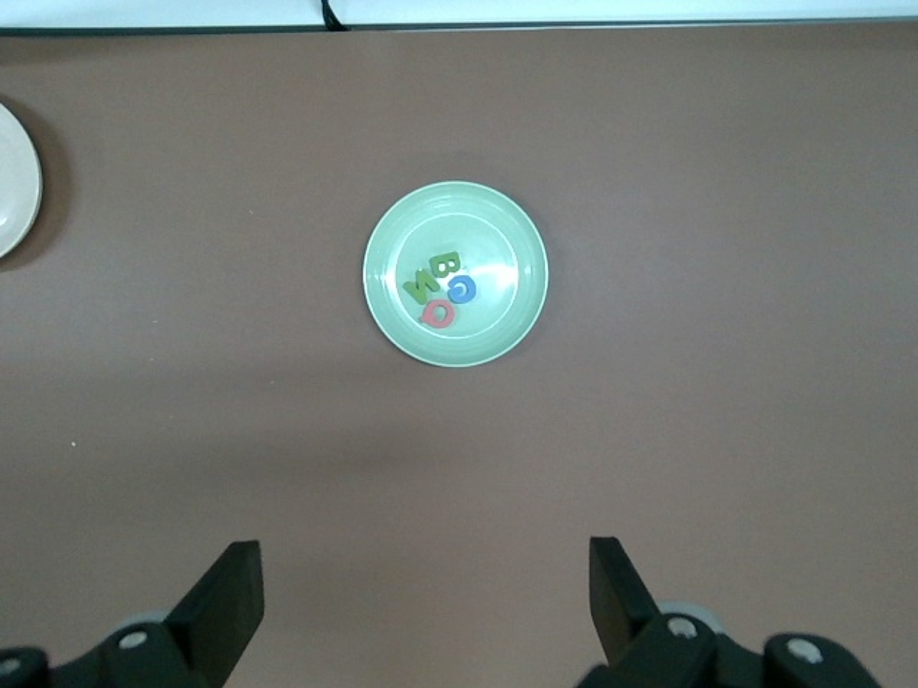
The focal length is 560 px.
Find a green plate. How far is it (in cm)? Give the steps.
Position in the image: (453, 261)
Endpoints: (363, 273), (547, 273)
Size in the image = 547 - 363 = 184 px
Real size: about 19.8 cm
Depth = focal length * real size / size in the image = 560 * 19.8 / 184 = 60.3 cm
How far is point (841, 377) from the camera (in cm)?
62.2
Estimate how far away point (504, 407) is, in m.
0.625
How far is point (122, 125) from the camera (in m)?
0.606
